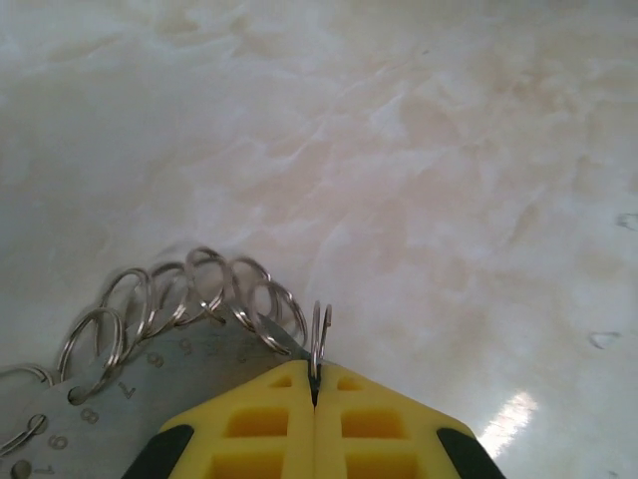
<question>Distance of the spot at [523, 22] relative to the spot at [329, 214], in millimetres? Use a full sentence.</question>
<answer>The spot at [523, 22] lies at a distance from the spot at [329, 214] of about 138 millimetres.</answer>
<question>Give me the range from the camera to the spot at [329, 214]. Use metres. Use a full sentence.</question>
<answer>From the viewpoint of this photo, the spot at [329, 214] is 0.129 metres away.</answer>
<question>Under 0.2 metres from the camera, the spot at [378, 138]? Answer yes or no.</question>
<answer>Yes.</answer>
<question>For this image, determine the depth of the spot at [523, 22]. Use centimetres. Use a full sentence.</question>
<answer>The spot at [523, 22] is at a depth of 17.7 centimetres.</answer>
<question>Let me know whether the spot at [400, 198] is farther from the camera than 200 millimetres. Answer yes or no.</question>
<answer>No.</answer>
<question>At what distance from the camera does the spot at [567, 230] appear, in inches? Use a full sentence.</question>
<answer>The distance between the lens and the spot at [567, 230] is 5.7 inches.</answer>
